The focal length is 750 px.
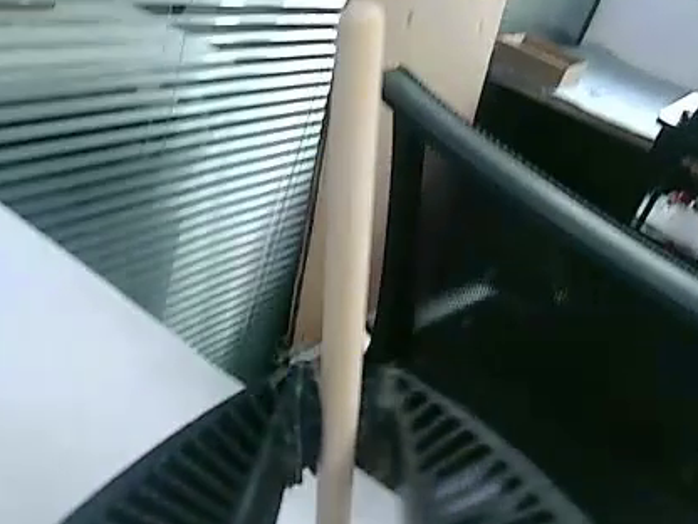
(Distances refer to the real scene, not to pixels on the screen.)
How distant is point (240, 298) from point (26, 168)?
49.9 cm

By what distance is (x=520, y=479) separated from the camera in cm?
9.9

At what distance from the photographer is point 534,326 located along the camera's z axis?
499mm

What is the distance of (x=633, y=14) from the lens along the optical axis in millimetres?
2185

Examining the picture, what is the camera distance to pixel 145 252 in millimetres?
1066

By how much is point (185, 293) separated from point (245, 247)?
0.414 feet

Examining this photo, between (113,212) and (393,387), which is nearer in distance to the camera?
(393,387)

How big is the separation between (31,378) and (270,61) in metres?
0.736

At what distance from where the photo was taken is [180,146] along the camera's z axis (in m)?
1.031

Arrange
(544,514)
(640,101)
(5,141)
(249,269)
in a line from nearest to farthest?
(544,514), (5,141), (249,269), (640,101)

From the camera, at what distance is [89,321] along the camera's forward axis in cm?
50.5

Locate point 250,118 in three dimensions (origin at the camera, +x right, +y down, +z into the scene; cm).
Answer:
(-14.3, -20.9, 110.3)

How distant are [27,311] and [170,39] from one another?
1.767 feet

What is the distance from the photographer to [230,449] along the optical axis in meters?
0.106

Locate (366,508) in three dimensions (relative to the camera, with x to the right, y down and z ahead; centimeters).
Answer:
(1.0, 14.0, 43.2)

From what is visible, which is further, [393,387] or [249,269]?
[249,269]

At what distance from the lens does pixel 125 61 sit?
2.969ft

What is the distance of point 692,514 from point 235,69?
2.590 ft

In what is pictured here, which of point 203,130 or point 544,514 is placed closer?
point 544,514

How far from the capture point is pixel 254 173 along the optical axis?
1.168m

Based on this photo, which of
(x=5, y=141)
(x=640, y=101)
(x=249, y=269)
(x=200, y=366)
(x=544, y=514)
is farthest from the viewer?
(x=640, y=101)

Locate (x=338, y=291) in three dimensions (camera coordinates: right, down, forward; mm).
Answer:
(-2, 5, 116)

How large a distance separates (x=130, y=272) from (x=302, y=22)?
43.6cm
